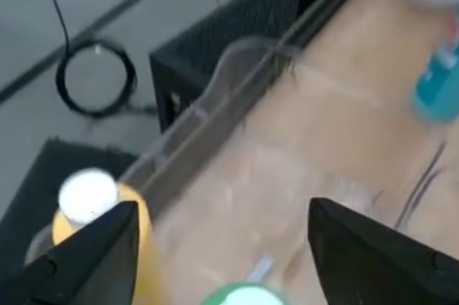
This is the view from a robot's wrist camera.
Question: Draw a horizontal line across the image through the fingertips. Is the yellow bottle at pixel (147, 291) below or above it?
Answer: below

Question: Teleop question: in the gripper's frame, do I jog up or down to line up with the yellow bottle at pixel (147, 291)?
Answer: down

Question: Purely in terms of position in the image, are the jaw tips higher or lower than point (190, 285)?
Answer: higher

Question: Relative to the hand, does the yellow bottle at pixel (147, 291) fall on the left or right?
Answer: left

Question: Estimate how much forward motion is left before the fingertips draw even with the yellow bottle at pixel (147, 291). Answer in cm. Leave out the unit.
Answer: 11.2

